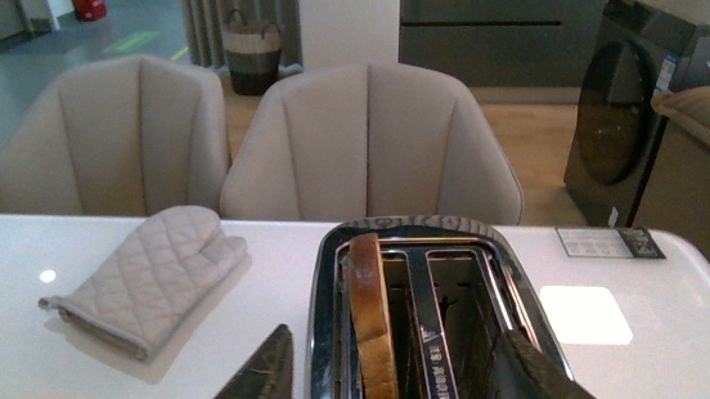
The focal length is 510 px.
Question: How big is the gap between the gripper tips and the bread seen at x=371, y=323?
[A] 8 in [B] 16 in [C] 11 in
Answer: [A]

